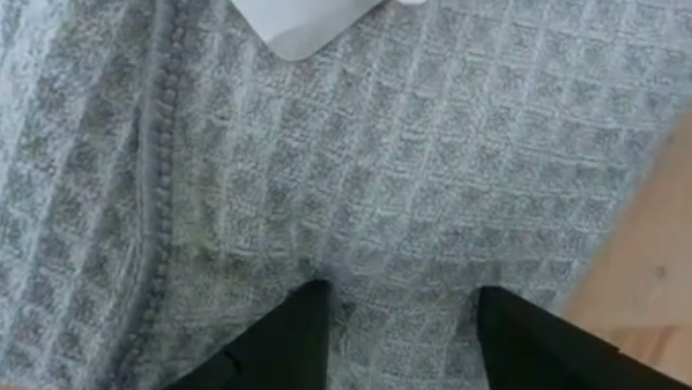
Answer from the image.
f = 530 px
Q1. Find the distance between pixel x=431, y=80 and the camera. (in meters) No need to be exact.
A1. It's about 0.09 m away.

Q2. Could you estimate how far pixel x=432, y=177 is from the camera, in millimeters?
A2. Roughly 97 mm from the viewpoint.

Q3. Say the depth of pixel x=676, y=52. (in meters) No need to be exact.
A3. Estimated at 0.10 m.

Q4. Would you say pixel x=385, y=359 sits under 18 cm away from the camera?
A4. yes

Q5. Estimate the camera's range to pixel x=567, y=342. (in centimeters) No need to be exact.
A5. I'd say 8 cm.

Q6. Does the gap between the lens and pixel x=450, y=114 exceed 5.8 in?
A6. no

